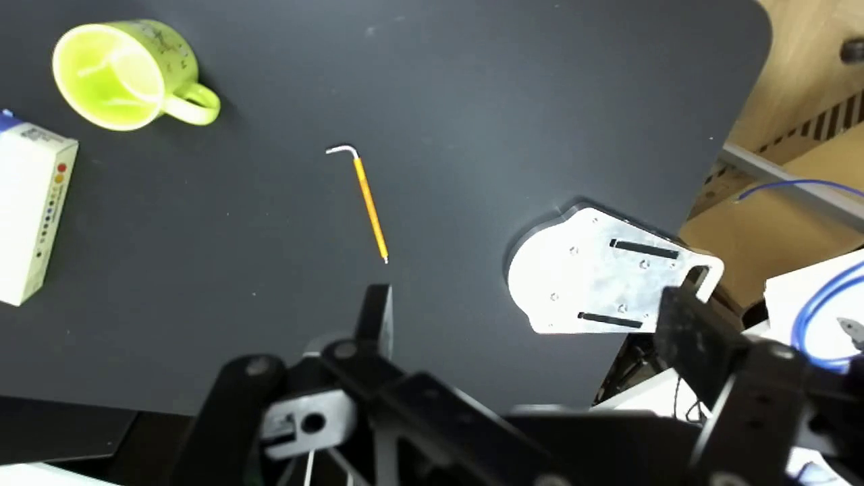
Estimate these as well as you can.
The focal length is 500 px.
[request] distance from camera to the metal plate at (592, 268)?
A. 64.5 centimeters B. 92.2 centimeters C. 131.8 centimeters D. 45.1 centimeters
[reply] A
